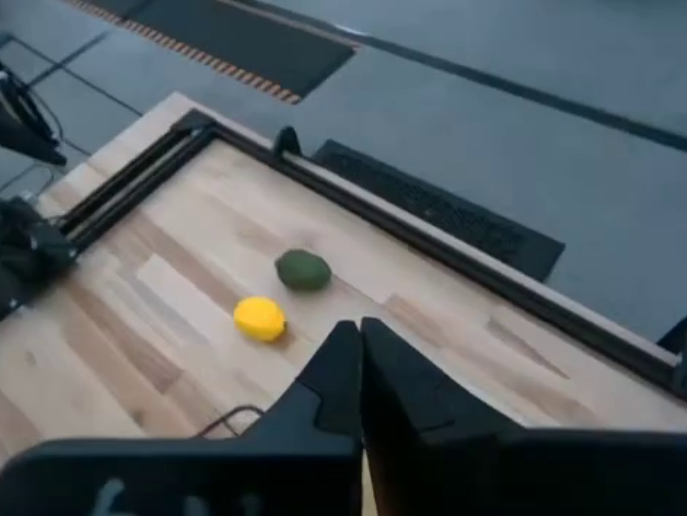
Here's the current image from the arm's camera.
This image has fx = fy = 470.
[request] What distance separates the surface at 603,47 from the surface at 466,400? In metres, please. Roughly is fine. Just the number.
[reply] 2.6
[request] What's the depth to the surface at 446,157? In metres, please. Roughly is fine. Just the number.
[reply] 1.9
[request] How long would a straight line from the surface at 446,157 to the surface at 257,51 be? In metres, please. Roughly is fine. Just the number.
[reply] 1.3
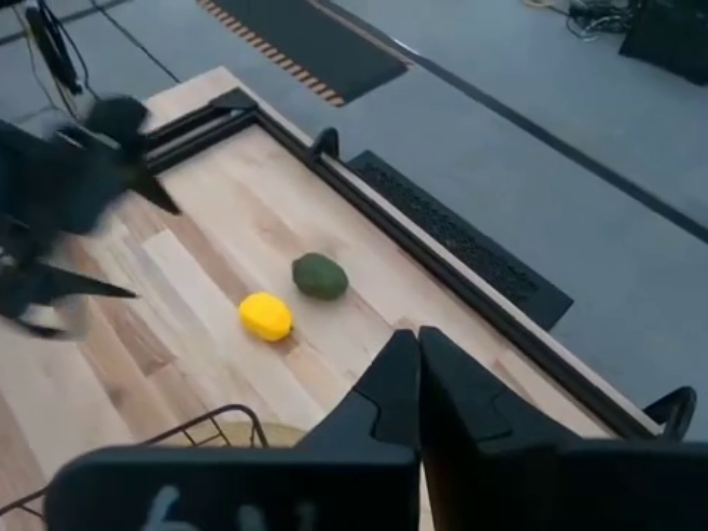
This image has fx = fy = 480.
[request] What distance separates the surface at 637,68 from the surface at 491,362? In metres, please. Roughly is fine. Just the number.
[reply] 2.6
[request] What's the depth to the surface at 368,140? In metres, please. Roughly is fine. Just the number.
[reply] 2.1
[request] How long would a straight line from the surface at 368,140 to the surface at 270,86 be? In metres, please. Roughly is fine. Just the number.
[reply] 0.6
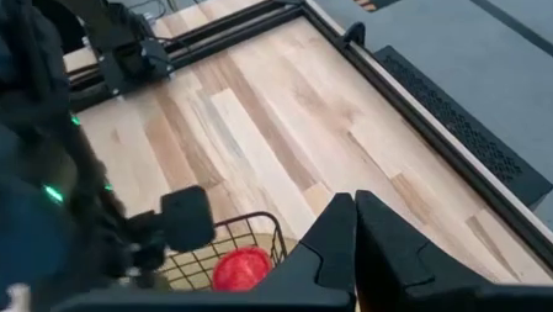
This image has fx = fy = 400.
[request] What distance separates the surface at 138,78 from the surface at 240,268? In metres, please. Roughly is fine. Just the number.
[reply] 0.5
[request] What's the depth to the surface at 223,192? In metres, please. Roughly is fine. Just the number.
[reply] 0.7
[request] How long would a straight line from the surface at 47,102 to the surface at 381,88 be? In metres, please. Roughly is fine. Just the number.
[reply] 0.6
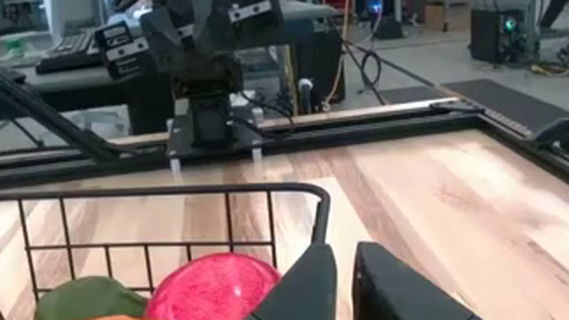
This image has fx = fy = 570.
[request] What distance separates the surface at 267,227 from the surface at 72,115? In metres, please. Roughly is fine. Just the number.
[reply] 0.8
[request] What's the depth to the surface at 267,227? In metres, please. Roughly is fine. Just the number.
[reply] 0.6
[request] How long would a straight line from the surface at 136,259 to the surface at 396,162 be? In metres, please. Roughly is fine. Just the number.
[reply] 0.3
